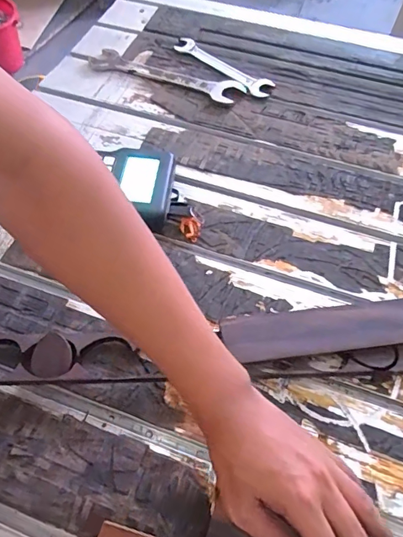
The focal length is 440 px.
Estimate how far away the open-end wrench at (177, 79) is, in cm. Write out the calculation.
Opposite edges: (99, 55), (245, 93)
Actual size across the line of sight ≈ 23.7 cm
Apparent size = √((245 − 99)² + (93 − 55)²) = 151 px
Distance from the camera = focal length × actual size / apparent size = 440 × 23.7 / 151 = 69.1 cm
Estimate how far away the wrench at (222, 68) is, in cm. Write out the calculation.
Opposite edges: (175, 45), (269, 94)
Actual size across the line of sight ≈ 17.0 cm
Apparent size = √((269 − 175)² + (94 − 45)²) = 106 px
Distance from the camera = focal length × actual size / apparent size = 440 × 17.0 / 106 = 70.6 cm
